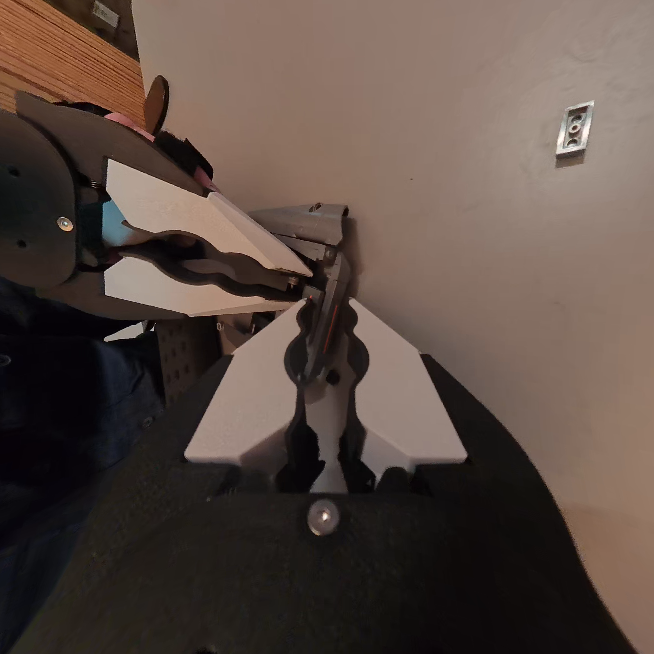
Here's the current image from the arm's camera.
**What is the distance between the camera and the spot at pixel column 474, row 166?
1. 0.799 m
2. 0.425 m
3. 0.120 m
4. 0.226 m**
3. 0.120 m

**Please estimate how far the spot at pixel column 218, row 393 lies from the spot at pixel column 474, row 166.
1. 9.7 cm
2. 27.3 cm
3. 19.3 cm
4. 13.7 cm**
4. 13.7 cm

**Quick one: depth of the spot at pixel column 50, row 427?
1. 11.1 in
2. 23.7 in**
1. 11.1 in

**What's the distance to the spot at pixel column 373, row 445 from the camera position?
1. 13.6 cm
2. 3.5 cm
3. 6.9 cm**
3. 6.9 cm

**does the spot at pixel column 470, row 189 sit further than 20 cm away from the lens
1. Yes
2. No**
2. No

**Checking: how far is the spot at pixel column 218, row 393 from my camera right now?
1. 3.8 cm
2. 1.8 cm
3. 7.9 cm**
3. 7.9 cm

